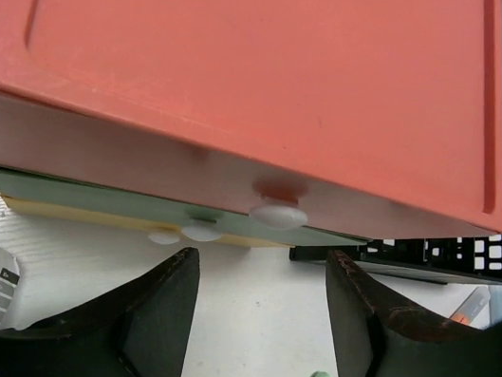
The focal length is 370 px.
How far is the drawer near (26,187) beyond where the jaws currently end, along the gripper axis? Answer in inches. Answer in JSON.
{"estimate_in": 0.7}
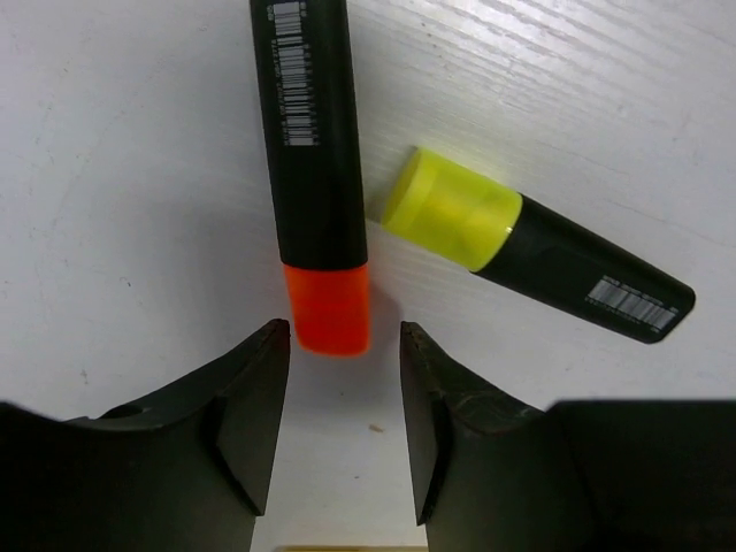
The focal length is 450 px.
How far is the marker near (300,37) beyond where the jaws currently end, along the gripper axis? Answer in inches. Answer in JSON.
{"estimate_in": 1.1}
